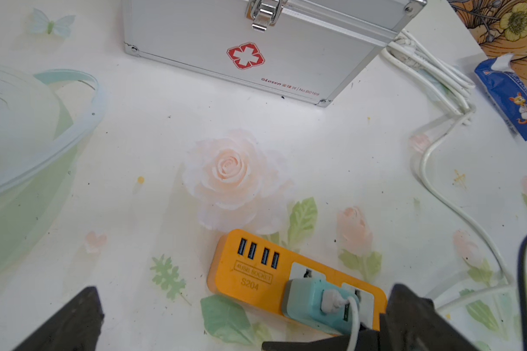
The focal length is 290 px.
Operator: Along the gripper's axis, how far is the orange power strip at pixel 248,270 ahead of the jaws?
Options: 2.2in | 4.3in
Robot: 4.3in
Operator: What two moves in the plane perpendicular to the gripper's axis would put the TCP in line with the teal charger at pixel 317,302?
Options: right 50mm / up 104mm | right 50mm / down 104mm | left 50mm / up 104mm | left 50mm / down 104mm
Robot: right 50mm / down 104mm
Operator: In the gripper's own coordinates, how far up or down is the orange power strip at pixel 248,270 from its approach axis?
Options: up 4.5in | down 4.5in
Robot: down 4.5in
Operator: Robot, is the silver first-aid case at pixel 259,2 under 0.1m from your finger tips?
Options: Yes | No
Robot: No
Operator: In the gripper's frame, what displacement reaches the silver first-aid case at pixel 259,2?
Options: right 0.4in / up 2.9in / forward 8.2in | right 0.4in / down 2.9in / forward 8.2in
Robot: right 0.4in / up 2.9in / forward 8.2in
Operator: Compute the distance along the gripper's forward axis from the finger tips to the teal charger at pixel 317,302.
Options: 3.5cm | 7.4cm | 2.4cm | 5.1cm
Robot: 7.4cm
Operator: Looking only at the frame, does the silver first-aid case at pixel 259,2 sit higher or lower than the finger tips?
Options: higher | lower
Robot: higher
